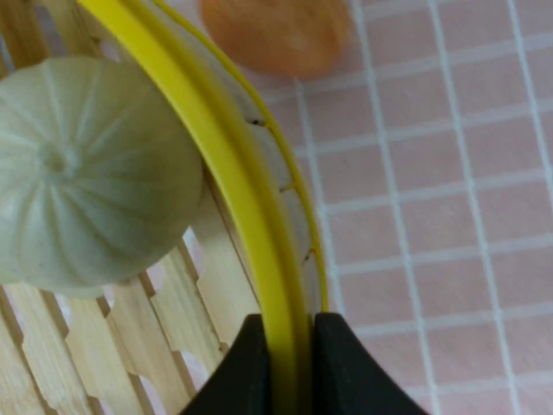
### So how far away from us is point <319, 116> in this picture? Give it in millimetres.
Close to 282 mm.

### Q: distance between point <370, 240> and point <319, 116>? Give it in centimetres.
Close to 7.2 cm.

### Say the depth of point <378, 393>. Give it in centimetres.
Estimated at 8.2 cm.

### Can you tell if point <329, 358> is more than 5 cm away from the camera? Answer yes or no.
yes

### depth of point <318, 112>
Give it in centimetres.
Somewhere near 28.2 cm.

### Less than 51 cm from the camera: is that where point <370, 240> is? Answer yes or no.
yes

